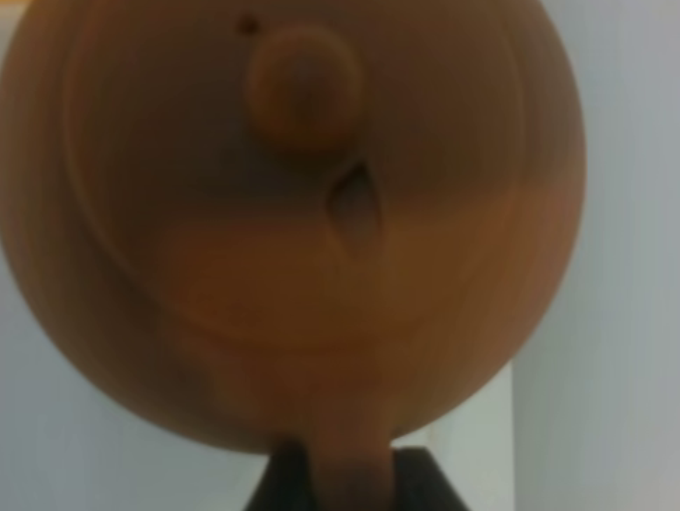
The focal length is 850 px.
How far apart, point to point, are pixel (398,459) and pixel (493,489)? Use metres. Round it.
It comes to 0.25 m.
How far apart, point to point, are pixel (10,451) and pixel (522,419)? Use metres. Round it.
It comes to 0.25 m.
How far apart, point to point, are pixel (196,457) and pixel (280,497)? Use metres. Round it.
It comes to 0.13 m.
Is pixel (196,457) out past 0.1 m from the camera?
Yes
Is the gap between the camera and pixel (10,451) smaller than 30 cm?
Yes
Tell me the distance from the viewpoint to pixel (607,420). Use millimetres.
I'd estimate 357 mm.
